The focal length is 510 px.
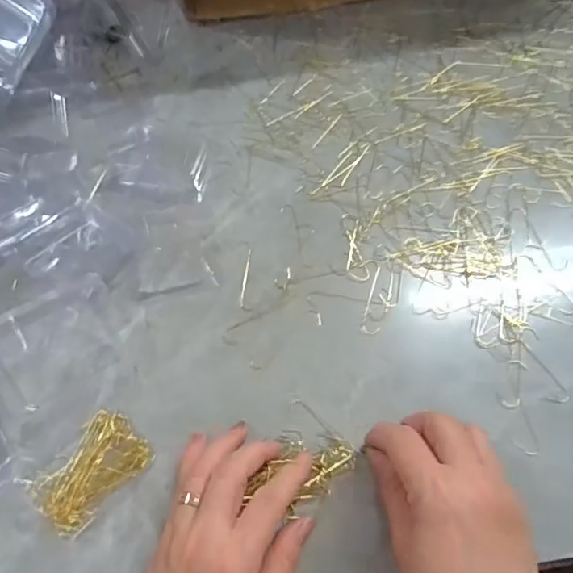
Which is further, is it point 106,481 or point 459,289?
point 459,289

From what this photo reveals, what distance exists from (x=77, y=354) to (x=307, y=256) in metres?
0.193

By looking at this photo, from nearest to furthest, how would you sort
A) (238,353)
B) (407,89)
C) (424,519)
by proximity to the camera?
(424,519)
(238,353)
(407,89)

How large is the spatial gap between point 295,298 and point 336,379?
0.070 m

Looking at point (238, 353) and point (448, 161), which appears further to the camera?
point (448, 161)

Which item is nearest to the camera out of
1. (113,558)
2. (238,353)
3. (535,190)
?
(113,558)

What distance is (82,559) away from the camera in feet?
1.038

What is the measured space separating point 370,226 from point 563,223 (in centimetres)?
15.9

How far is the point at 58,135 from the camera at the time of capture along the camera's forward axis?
0.469 m

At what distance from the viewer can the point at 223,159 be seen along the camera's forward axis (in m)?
0.467

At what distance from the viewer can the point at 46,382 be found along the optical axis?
14.59 inches

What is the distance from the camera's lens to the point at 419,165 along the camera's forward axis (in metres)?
0.457

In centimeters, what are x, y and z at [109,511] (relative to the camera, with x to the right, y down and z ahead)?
(-11.4, 14.5, 32.6)

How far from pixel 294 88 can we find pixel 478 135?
184 millimetres

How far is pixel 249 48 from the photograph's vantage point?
0.545 meters

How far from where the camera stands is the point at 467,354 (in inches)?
14.57

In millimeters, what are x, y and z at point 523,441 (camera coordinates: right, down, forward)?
(157, 102, 343)

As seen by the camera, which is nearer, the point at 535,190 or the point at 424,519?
the point at 424,519

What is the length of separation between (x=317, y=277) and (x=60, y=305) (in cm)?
20.3

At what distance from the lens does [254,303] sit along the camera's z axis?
1.301ft

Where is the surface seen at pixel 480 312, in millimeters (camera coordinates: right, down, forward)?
(145, 20, 385)

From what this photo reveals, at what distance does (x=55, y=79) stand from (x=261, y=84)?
202 mm

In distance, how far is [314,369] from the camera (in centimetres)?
36.9
